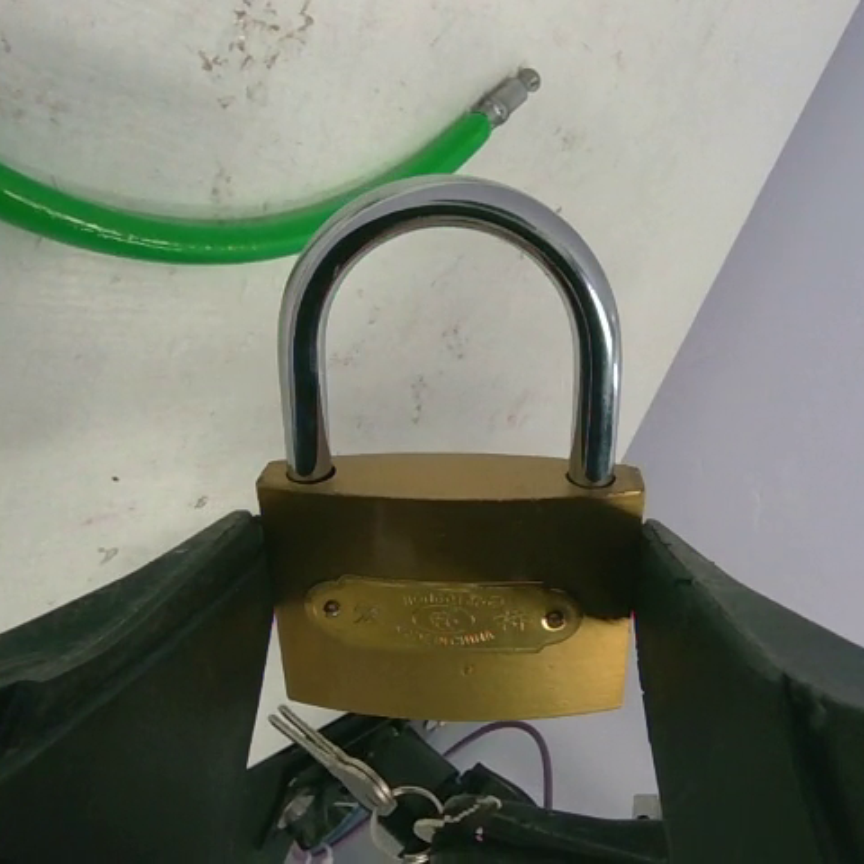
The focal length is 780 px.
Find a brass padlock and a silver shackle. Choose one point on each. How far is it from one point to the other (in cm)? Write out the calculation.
Brass padlock: at (450, 557), depth ≈ 13.8 cm
Silver shackle: at (425, 202), depth ≈ 12.6 cm
Offset in the image plane ≈ 5.9 cm
Depth offset = 13.8 - 12.6 = 1.2 cm
Total distance = sqrt(offset in the image plane^2 + depth offset^2) = sqrt(5.9^2 + 1.2^2) = 6.0 cm
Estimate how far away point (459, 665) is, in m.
0.146
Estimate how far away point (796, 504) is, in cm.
69.5
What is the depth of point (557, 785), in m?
0.832
